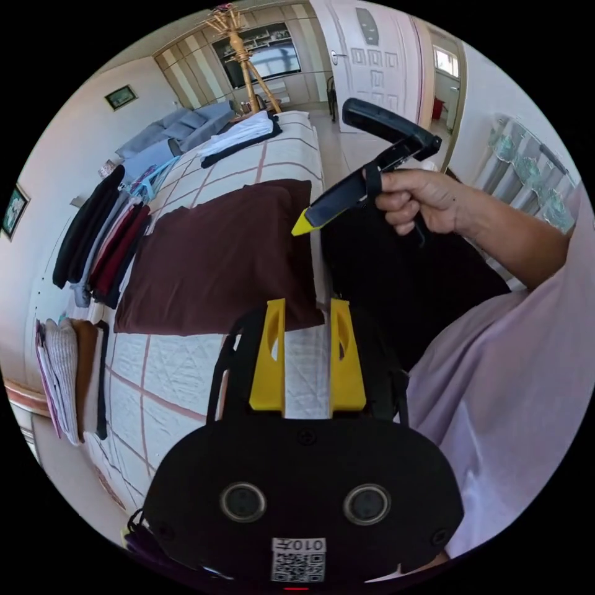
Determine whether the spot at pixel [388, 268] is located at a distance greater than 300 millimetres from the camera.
No.
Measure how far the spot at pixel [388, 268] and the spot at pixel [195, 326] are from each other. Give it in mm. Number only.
316
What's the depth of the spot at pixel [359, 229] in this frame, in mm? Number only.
281
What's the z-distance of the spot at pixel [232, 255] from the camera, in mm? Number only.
266
